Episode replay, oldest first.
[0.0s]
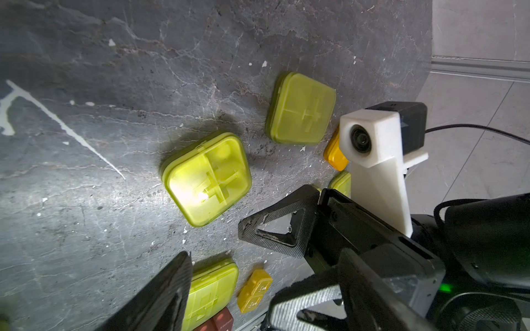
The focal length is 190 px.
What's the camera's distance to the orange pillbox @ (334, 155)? 30.6 centimeters
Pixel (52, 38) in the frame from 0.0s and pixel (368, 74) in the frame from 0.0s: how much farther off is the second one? 22.3 centimeters
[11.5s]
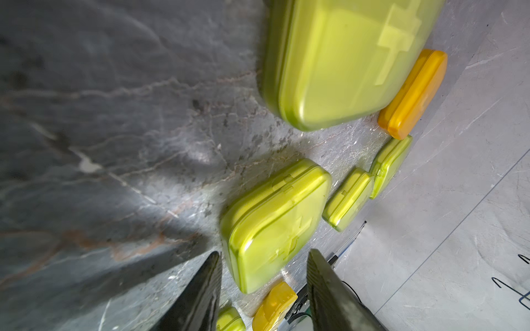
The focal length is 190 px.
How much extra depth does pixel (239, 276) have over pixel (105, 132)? 5.1 centimeters
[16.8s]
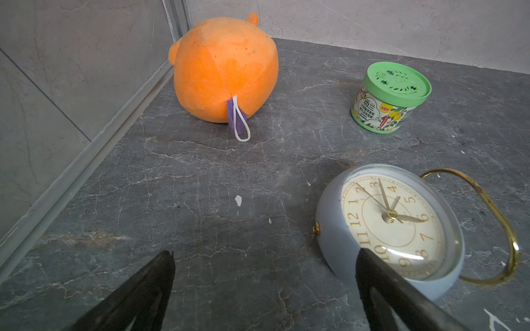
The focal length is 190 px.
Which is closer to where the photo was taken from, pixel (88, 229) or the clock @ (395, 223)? The clock @ (395, 223)
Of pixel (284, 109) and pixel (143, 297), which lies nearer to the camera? Pixel (143, 297)
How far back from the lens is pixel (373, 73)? 20.6 centimeters
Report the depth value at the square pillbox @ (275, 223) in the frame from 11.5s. 9.1 centimeters
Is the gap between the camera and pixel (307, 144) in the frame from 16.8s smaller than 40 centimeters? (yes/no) Yes
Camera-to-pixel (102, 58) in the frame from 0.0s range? 10.1 centimeters
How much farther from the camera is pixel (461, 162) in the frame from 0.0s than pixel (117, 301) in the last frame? 49.1 centimeters
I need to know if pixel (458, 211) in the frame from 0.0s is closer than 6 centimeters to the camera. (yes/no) No
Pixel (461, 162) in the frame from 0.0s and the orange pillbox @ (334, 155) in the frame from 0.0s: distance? 53.4 centimeters
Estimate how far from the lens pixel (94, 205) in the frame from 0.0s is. 12.5 centimeters
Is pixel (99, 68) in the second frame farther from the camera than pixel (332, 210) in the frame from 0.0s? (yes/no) No
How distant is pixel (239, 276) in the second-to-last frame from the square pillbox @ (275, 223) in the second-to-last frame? 3.4 centimeters
